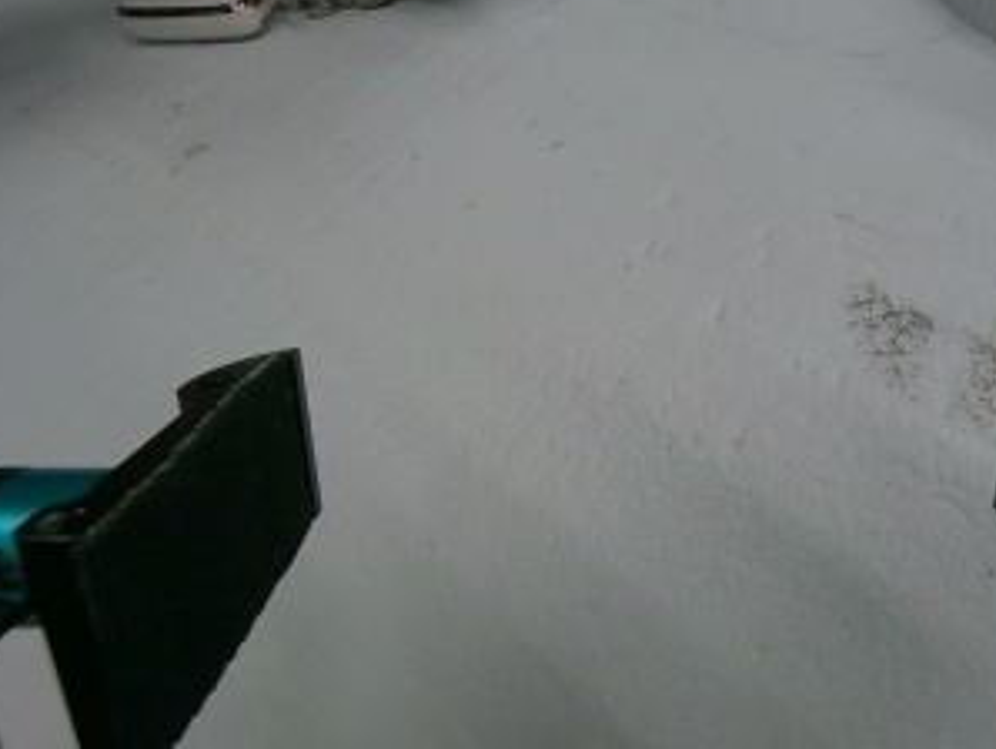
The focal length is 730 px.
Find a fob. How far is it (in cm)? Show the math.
Location: (195, 5)
Opposite edges: (118, 6), (272, 6)
Size in pixels = 272 - 118 = 154 px
Actual size ≈ 6.4 cm
Depth = focal length * actual size / size in pixels = 730 * 6.4 / 154 = 30.3 cm
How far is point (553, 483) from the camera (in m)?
0.148
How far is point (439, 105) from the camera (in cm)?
23.8
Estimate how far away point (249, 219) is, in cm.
21.6
